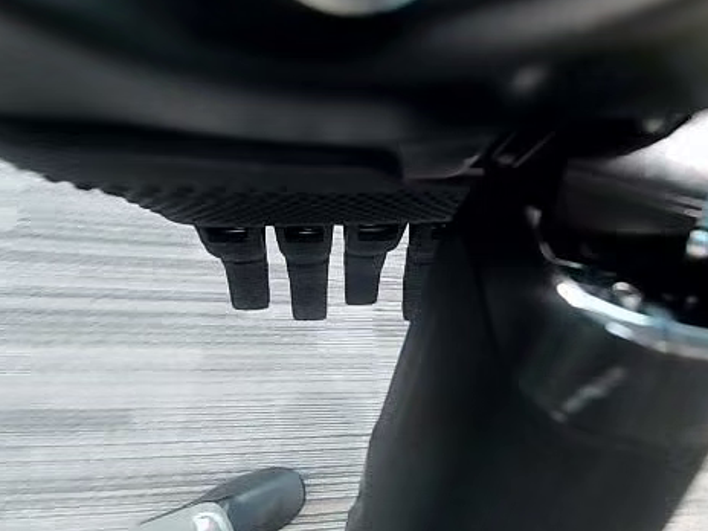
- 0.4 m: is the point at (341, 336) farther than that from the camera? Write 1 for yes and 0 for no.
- 1
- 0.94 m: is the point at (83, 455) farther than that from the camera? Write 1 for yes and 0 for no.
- 0
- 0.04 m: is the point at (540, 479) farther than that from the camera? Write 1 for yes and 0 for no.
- 1
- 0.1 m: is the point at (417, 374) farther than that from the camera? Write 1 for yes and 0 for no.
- 0
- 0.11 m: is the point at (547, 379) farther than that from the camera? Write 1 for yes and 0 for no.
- 0
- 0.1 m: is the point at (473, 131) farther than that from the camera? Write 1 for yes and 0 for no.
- 0
